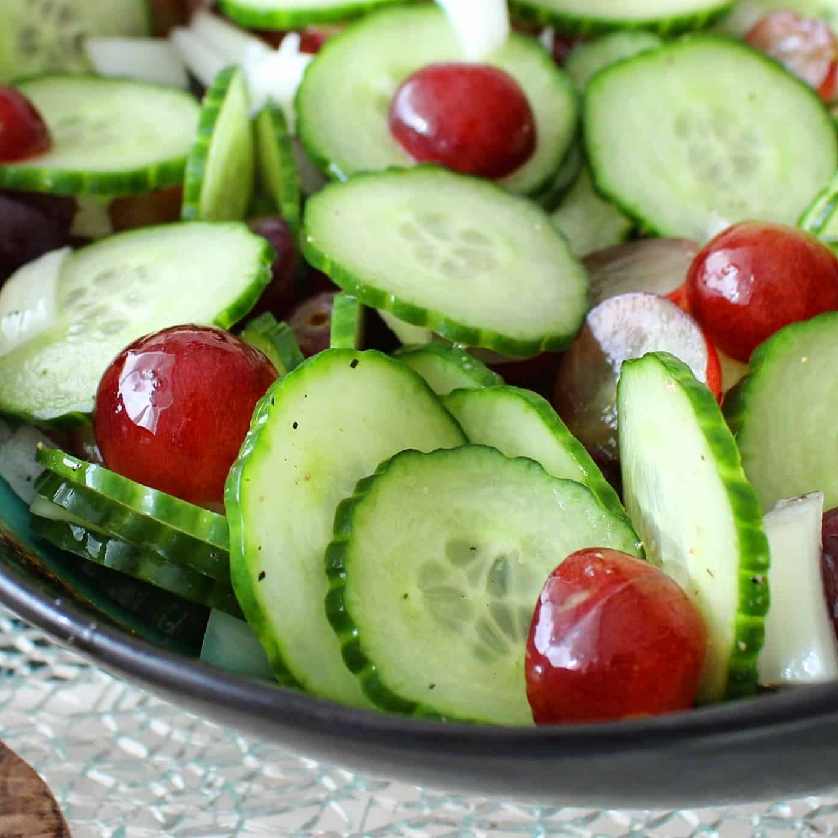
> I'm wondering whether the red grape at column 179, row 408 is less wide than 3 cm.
yes
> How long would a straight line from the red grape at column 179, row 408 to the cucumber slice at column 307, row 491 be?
approximately 2.2 cm
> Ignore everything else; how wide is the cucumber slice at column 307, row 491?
approximately 4.4 cm
